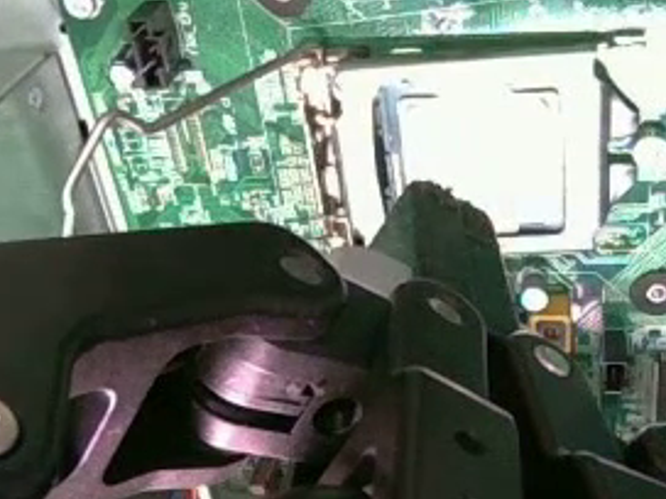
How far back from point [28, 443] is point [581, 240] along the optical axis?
approximately 13.8 centimeters
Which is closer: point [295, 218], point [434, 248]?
point [434, 248]
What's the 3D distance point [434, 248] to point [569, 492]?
approximately 5.7 centimeters
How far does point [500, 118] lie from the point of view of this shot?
approximately 19.7 centimeters
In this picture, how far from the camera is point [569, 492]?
approximately 9.8 centimeters
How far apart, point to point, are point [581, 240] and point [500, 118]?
approximately 3.4 centimeters
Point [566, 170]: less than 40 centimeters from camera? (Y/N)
Y
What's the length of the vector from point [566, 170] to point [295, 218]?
approximately 6.4 centimeters
